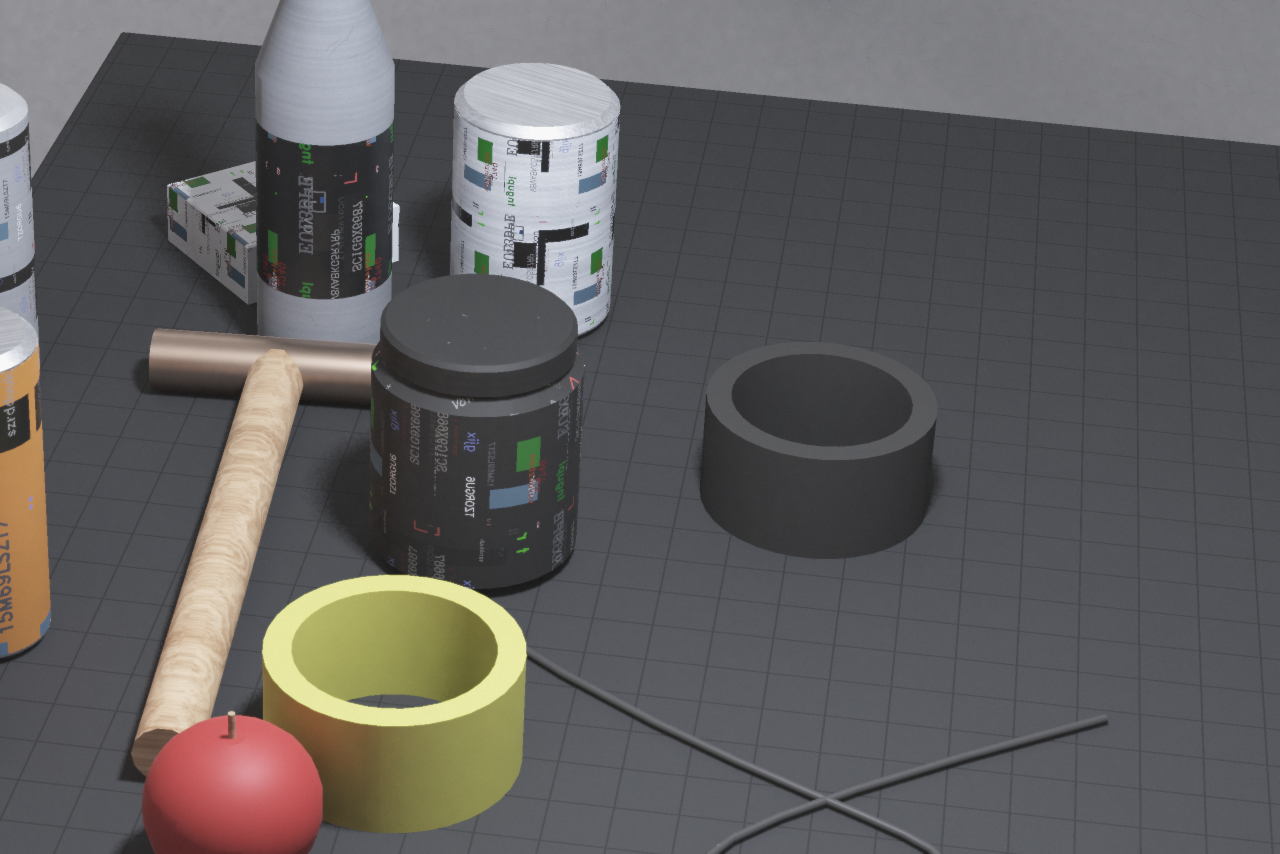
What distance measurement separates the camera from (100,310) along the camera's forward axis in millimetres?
1555

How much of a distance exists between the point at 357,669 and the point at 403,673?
0.018 m

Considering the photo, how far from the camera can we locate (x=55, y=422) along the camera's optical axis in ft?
4.823

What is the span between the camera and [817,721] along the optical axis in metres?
1.310

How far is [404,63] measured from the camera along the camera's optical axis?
1797 mm

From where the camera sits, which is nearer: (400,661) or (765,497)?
(400,661)

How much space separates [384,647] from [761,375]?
0.238 m

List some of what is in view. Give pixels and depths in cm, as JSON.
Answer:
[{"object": "jar", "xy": [476, 431], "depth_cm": 132.7}]

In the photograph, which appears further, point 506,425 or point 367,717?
point 506,425

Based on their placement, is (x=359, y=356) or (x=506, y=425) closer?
(x=506, y=425)

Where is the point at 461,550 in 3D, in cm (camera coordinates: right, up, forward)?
(-7.1, -4.9, 135.6)

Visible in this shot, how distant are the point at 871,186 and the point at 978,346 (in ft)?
0.533

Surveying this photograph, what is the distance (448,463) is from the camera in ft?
4.384

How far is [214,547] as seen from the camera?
134.7 cm

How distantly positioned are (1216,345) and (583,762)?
17.59 inches

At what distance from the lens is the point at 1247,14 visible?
13.017 ft

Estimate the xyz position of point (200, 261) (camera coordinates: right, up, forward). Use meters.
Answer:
(-0.205, 0.077, 1.593)

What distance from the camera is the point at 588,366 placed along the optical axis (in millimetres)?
1534
